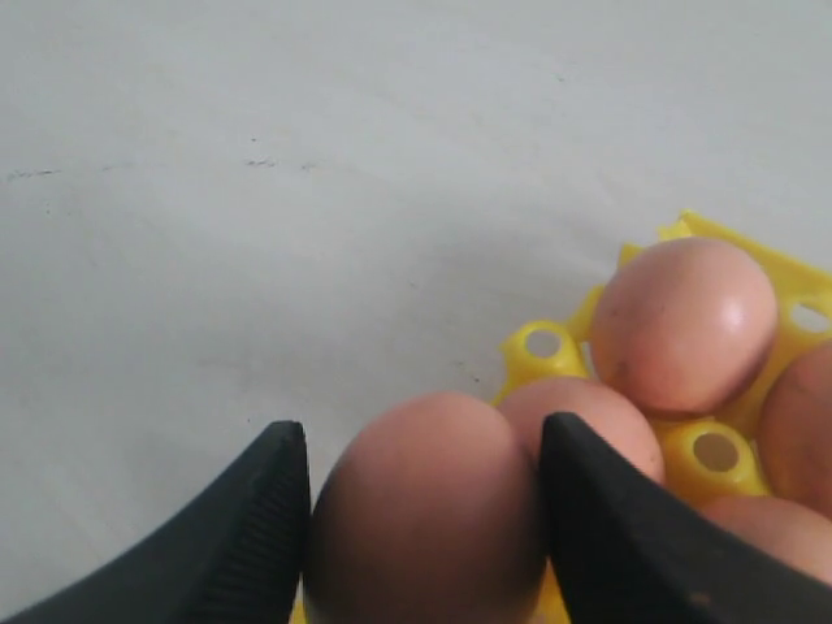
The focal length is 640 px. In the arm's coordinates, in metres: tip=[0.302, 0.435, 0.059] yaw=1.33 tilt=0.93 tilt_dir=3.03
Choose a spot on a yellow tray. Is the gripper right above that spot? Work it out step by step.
Yellow tray: at (541, 350)
Where the gripper would land: (422, 465)
Gap right in the image ≈ 0.027 m
Gap up in the image ≈ 0.043 m
Image right, in the arm's axes = (cos(yaw), sin(yaw)) = (cos(1.33), sin(1.33)) = (0.238, 0.971)
Image up, in the arm's axes = (-sin(yaw), cos(yaw)) = (-0.971, 0.238)
Move = gap right × image right + gap up × image up = 0.027 × (0.238, 0.971) + 0.043 × (-0.971, 0.238) = (-0.035, 0.036) m
Target = tip + move = (0.302, 0.435) + (-0.035, 0.036) = (0.267, 0.471) m
Distance to move = √((-0.035)² + 0.036²) = 0.050 m
Lined up (within 0.02 m)? 0.050 ≥ 0.02, so no
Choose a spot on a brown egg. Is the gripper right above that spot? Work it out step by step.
Brown egg: at (424, 521)
Where the gripper would land: (422, 465)
Gap right in the image ≈ 0.002 m
Gap up in the image ≈ -0.014 m
Image right, in the arm's axes = (cos(yaw), sin(yaw)) = (cos(1.33), sin(1.33)) = (0.238, 0.971)
Image up, in the arm's axes = (-sin(yaw), cos(yaw)) = (-0.971, 0.238)
Move = gap right × image right + gap up × image up = 0.002 × (0.238, 0.971) + (-0.014) × (-0.971, 0.238) = (0.014, -0.001) m
Target = tip + move = (0.302, 0.435) + (0.014, -0.001) = (0.316, 0.434) m
Distance to move = √(0.014² + (-0.001)²) = 0.014 m
Lined up (within 0.02 m)? 0.014 < 0.02, so yes
